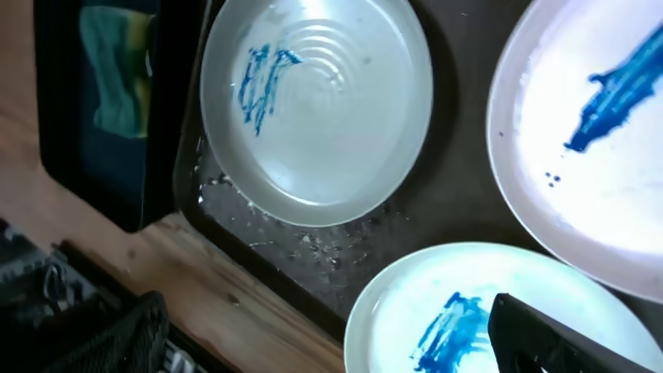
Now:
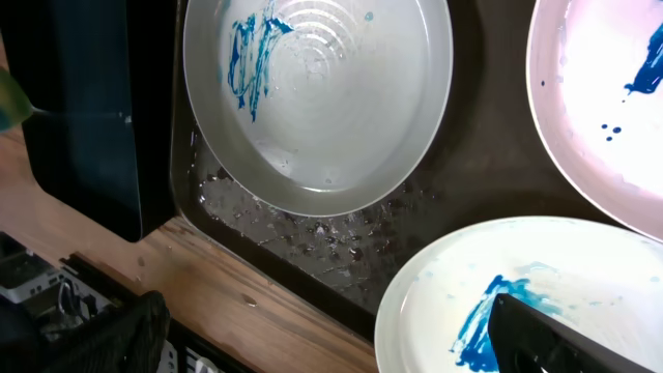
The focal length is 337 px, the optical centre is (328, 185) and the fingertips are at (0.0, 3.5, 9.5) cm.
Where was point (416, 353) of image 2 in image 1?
[379, 359]
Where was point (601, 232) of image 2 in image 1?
[538, 261]
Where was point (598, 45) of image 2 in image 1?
[545, 109]
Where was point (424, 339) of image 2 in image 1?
[386, 346]
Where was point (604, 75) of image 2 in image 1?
[549, 132]
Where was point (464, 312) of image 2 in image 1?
[425, 323]
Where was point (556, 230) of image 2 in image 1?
[505, 256]
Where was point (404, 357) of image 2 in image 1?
[369, 362]
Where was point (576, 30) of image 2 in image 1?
[530, 96]
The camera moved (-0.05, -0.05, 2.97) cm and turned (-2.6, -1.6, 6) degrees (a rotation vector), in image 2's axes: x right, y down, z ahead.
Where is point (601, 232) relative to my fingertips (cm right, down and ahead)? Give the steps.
Match in image 1: (538, 261)
Lens distortion: small
With the camera's turn undone = (538, 261) rotated by (2.6, 1.6, -6) degrees = (556, 223)
Shift in x = 556 - 601 = -45 px
Pixels from centre = 556 - 328 = 228 px
Depth = (focal length * move right - pixels from centre * move ahead) / shift = (337 * (-0.05) - 228 * 2.97) / (-45) = (-16.85 - 677.16) / (-45) = -694.01 / (-45) = 15.4 cm
Right of the camera = (x - centre x) * depth / focal length = (601 - 328) * 15.4 / 337 = 12.5 cm
Down from the camera = (y - centre y) * depth / focal length = (232 - 185) * 15.4 / 337 = 2.1 cm
From the fingertips = (right, down, depth) - fingertips = (12.5, 2.1, 15.4) - (0.0, 3.5, 9.5) = (12.5, -1.4, 5.9) cm
Between the fingers? no
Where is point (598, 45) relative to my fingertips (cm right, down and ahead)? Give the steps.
Match in image 1: (545, 109)
Lens distortion: small
With the camera's turn undone = (545, 109) rotated by (2.6, 1.6, -6) degrees = (551, 68)
Shift in x = 551 - 598 = -47 px
Pixels from centre = 551 - 328 = 223 px
Depth = (focal length * move right - pixels from centre * move ahead) / shift = (337 * (-0.05) - 223 * 2.97) / (-47) = (-16.85 - 662.31) / (-47) = -679.16 / (-47) = 14.5 cm
Right of the camera ~ 11.8 cm
Down from the camera ~ -6.1 cm
From the fingertips = (right, down, depth) - fingertips = (11.8, -6.1, 14.5) - (0.0, 3.5, 9.5) = (11.8, -9.6, 5.0) cm
Between the fingers? no
